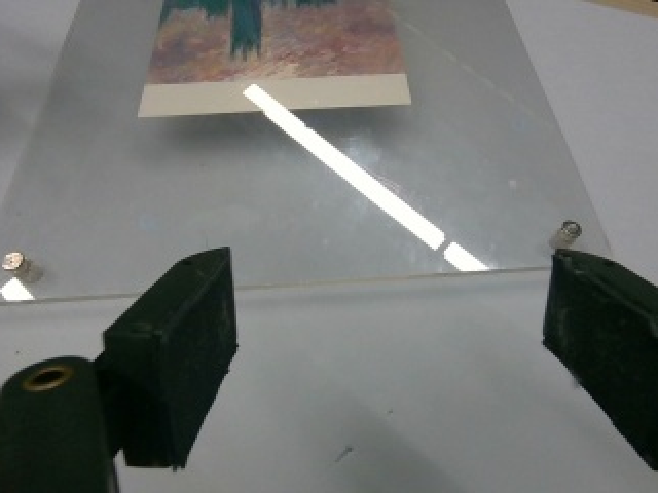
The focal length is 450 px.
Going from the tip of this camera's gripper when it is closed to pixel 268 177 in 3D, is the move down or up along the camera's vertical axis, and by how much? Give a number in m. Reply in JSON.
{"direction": "up", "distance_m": 0.041}

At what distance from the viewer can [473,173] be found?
8.67 inches

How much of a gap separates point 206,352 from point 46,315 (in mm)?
131

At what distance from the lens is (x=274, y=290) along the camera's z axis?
0.179 m

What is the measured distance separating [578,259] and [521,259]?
103mm

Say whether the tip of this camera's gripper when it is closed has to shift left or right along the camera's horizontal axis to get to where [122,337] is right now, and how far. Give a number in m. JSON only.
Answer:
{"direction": "left", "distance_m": 0.044}

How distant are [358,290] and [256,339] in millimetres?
44

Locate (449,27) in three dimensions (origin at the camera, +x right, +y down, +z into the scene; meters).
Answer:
(0.091, -0.165, 0.331)

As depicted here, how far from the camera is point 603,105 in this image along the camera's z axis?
0.253 metres

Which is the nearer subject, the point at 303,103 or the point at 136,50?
the point at 303,103

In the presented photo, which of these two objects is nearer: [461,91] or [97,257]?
[97,257]

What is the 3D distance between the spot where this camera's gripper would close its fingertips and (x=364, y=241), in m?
0.082

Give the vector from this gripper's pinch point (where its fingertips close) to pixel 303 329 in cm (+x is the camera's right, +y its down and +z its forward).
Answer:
(-2.4, 2.5, 5.5)

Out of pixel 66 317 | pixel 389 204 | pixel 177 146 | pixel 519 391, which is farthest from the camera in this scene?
pixel 177 146

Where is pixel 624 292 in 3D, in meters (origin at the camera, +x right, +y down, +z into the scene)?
(0.049, 0.008, 0.072)

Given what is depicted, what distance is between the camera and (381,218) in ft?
0.665

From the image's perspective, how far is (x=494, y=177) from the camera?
0.217 meters

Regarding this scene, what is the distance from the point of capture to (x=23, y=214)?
214mm

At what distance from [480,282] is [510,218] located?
0.041 meters

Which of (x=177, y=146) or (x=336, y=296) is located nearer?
(x=336, y=296)

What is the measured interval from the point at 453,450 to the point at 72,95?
29.4 centimetres

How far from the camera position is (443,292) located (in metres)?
0.175

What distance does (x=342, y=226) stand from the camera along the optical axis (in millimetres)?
201

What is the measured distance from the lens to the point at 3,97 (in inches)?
11.20

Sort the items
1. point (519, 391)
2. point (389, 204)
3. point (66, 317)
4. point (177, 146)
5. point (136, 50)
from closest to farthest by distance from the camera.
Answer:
point (519, 391) → point (66, 317) → point (389, 204) → point (177, 146) → point (136, 50)

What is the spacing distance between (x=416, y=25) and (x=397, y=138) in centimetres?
14.7

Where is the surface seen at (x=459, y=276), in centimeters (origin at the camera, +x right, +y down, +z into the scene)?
(5.3, 1.2, 17.9)
